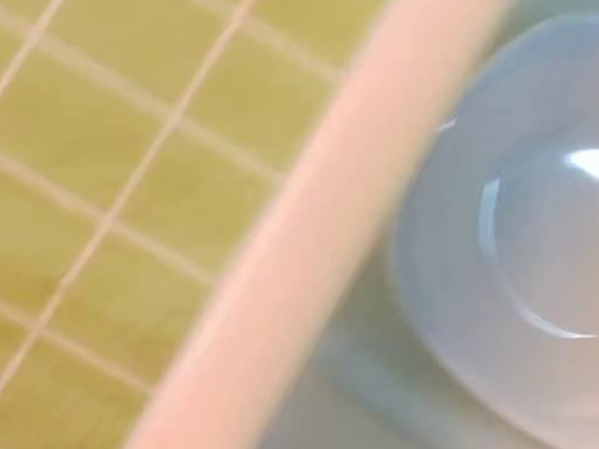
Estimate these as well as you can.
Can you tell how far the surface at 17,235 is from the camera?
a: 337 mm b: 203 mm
a: 337 mm
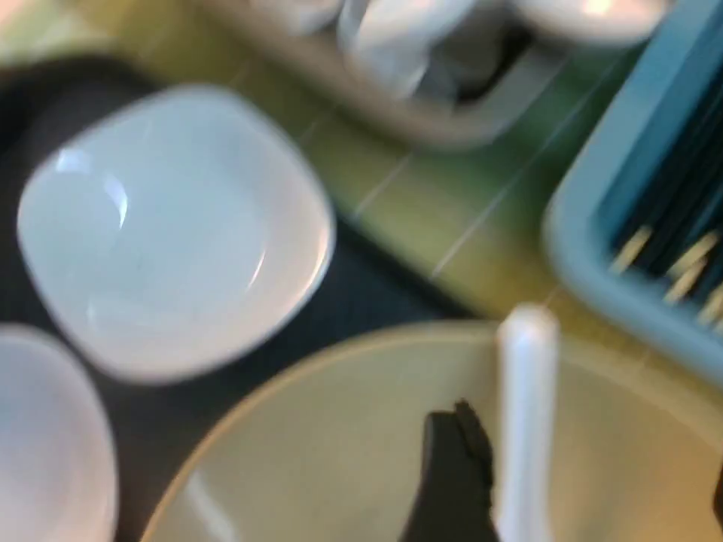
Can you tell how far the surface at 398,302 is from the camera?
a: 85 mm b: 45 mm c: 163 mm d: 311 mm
d: 311 mm
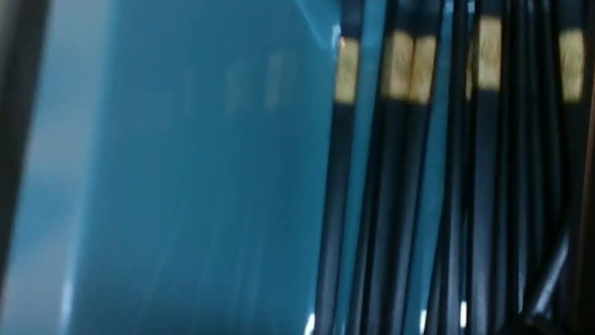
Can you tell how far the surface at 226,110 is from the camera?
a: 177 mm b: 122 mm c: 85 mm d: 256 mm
a: 177 mm
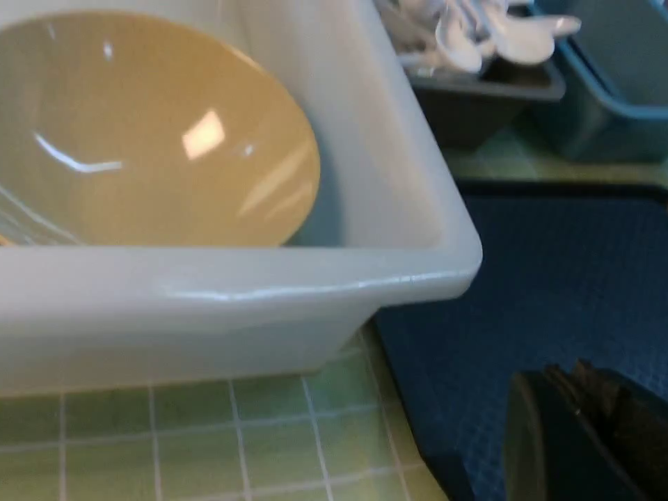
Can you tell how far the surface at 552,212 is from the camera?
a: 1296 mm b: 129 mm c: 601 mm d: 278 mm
c: 601 mm
